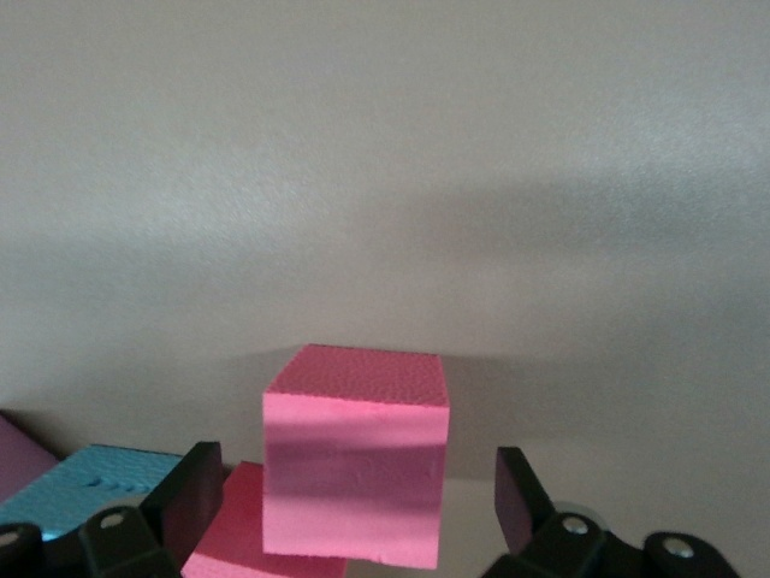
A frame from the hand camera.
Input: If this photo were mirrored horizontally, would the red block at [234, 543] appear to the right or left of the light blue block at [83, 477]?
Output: Left.
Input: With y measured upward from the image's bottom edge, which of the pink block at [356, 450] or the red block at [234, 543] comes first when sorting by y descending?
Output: The pink block.
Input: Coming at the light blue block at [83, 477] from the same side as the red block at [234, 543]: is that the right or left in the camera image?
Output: Right.
